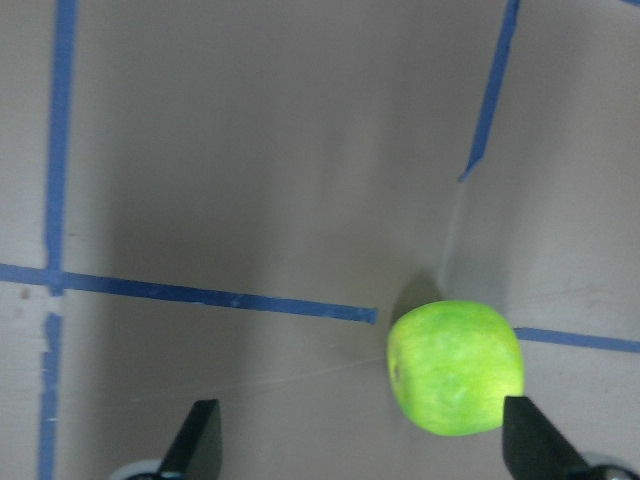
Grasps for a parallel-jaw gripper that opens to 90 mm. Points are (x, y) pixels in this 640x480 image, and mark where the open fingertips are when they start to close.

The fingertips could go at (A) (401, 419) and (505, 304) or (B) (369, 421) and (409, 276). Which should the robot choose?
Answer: A

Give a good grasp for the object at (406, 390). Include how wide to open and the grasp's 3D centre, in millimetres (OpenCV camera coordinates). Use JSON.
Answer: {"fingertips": [[396, 414], [506, 305]], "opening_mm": 90, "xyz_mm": [74, 69, 269]}

